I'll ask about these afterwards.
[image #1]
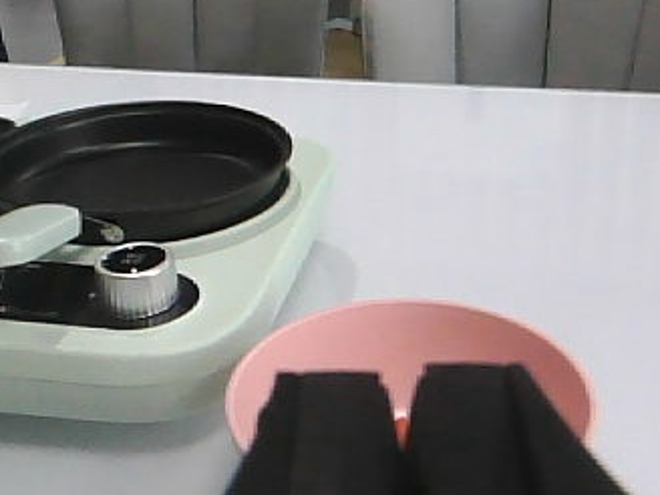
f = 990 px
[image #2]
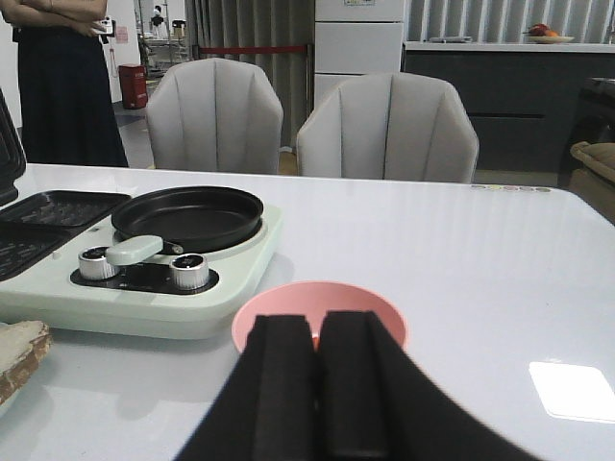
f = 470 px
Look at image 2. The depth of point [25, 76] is two hundred ten centimetres.
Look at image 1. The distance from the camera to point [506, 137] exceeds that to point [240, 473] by sixty-seven centimetres.
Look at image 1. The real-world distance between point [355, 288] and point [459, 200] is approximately fourteen centimetres.
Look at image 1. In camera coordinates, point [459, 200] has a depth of sixty-six centimetres.
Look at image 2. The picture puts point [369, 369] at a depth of nine centimetres.
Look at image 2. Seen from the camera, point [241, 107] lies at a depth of one hundred seventy-six centimetres.
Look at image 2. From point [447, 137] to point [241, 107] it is eighty-three centimetres.
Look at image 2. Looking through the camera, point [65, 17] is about two hundred one centimetres away.
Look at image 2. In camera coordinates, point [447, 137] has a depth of one hundred twenty-two centimetres.
